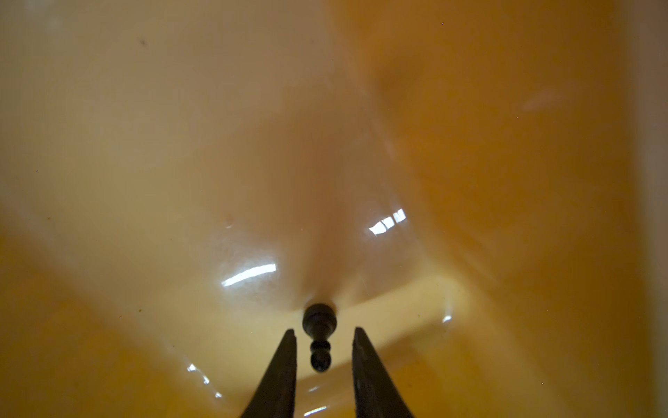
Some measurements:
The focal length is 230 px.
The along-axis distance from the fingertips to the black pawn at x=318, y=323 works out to 8 mm.
